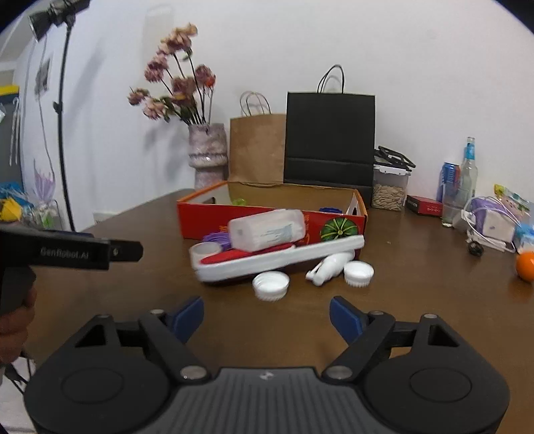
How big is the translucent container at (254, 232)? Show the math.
Physical span: about 10.0 cm
Edge pixels: (230, 238), (304, 222)
Span in pixels = sqrt((304 - 230)^2 + (238 - 222)^2) = 76 px
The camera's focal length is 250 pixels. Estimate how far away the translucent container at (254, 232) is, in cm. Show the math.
Distance from the camera = focal length * physical span / span in pixels = 250 * 10.0 / 76 = 32.9 cm
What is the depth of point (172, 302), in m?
0.274
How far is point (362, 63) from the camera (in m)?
0.585
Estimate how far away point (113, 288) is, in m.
0.293
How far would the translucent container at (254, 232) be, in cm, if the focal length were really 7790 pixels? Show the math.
Distance from the camera = focal length * physical span / span in pixels = 7790 * 10.0 / 76 = 1025.0 cm
